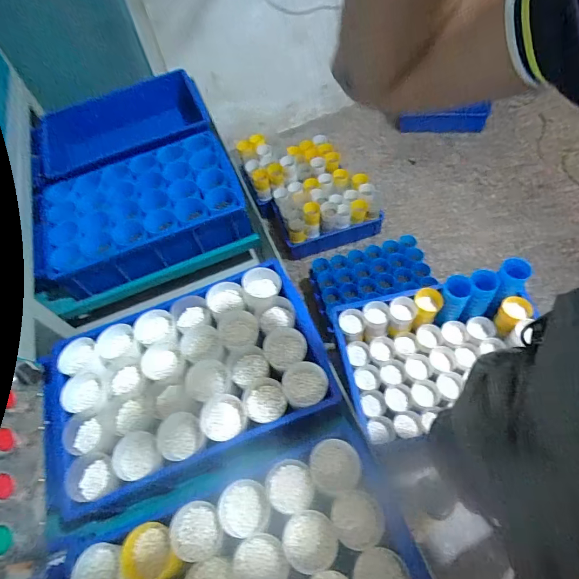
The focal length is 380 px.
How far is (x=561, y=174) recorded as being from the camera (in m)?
1.58

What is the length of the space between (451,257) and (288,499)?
1.19 metres

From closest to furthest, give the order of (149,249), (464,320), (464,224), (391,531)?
(391,531), (149,249), (464,320), (464,224)

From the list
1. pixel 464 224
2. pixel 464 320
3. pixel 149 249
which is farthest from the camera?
pixel 464 224

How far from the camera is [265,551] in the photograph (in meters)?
0.48

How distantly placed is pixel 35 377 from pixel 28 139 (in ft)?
2.63

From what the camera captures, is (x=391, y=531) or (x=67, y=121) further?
(x=67, y=121)

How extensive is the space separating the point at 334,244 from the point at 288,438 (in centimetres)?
105.5

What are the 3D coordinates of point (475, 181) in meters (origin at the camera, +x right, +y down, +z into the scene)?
(0.783, -0.457, 1.618)

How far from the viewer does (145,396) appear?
590 mm

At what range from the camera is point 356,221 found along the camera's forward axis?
143.7 cm

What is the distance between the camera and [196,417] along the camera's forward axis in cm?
56.4

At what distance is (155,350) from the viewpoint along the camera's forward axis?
0.63 metres

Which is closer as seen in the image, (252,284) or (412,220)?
(252,284)

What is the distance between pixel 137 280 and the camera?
795 millimetres

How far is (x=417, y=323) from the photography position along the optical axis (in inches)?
37.18

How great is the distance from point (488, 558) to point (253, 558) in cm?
82.1

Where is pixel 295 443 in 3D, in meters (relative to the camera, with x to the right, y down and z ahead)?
(0.008, 0.209, 0.519)

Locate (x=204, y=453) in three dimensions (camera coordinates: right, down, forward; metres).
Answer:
(-0.117, 0.225, 0.527)

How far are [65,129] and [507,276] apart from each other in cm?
116.2

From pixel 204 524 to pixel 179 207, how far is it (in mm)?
560

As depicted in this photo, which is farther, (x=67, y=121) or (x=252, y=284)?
(x=67, y=121)

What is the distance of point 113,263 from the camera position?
0.74 m
